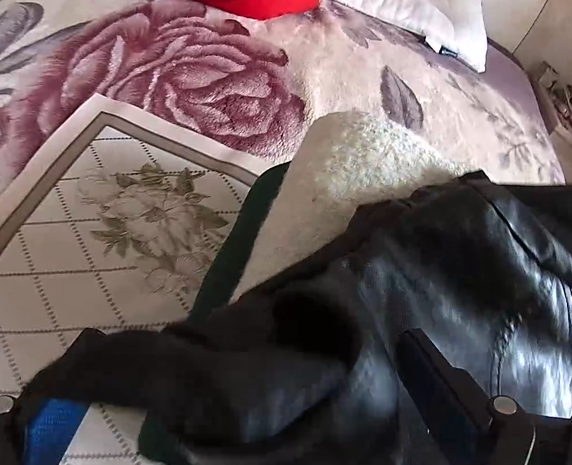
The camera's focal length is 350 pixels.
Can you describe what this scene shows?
A black, leather-like garment lies bunched up over a fluffy off-white item on a floral-patterned fabric. To the left is a pale fabric with a grid of lines and a flower design, and parts of the gripper show at the bottom edge.
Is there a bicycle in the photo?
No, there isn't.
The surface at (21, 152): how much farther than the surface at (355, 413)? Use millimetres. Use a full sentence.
Taking the surface at (355, 413) as the reference, the surface at (21, 152) is farther away by 195mm.
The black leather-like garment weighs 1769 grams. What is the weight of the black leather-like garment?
The black leather-like garment weighs 1769 grams.
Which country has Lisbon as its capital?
Portugal
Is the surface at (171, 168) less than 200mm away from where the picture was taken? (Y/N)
N
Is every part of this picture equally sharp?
No, the dark material in the lower part of the picture looks blurry, while some of the patterned fabric is clearer.
